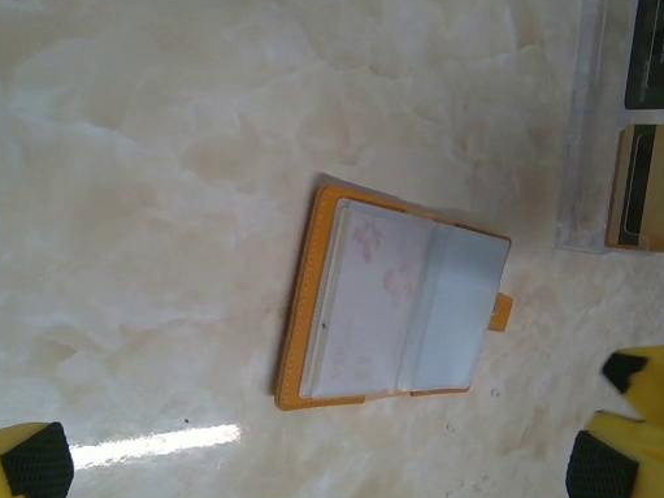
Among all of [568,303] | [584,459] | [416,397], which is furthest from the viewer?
[568,303]

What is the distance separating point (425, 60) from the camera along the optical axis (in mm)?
262

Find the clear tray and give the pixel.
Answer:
(577,190)

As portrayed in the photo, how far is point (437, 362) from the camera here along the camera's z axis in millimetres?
293

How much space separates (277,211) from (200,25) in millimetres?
77

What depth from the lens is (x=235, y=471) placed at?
0.748 feet

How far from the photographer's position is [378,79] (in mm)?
244

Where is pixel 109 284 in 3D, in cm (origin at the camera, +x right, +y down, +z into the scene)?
(-7.8, 1.2, 17.7)

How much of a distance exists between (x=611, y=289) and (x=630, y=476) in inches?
17.93

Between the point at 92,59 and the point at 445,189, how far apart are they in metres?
0.192

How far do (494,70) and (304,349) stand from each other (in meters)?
0.195

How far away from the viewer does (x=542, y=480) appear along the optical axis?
456 mm

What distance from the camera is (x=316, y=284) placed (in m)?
0.230

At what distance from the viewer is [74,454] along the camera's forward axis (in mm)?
178

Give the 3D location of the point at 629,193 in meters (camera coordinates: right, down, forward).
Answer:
(0.212, -0.040, 0.371)

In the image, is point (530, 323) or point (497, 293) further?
point (530, 323)

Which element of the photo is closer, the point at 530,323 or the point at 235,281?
the point at 235,281

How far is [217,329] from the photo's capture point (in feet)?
0.687
